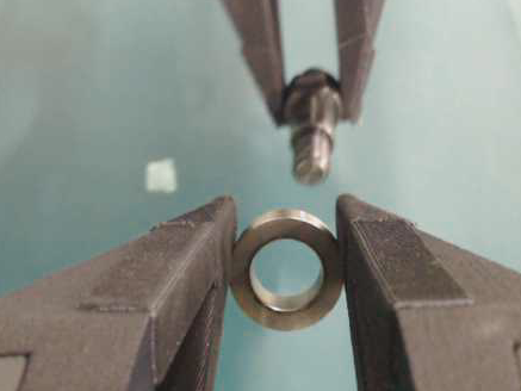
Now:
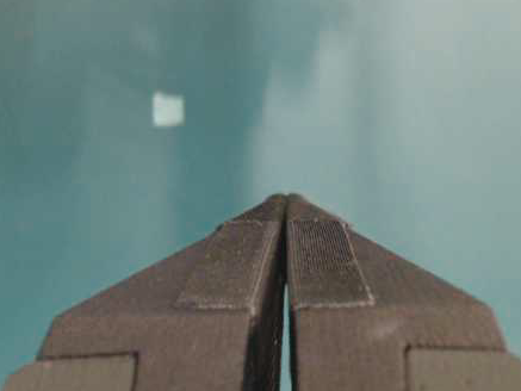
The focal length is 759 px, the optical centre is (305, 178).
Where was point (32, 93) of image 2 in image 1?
out of view
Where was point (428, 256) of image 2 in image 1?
out of view
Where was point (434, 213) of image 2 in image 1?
out of view
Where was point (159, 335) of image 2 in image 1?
on the gripper
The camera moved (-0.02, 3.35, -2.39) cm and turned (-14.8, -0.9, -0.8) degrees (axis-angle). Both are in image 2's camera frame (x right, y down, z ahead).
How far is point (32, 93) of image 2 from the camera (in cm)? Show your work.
Same point in image 1: out of view, so can't triangulate
Depth by eye ~ 30.4 cm
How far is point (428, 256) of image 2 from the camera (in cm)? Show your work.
Same point in image 1: out of view, so can't triangulate
Depth by eye ~ 29.7 cm
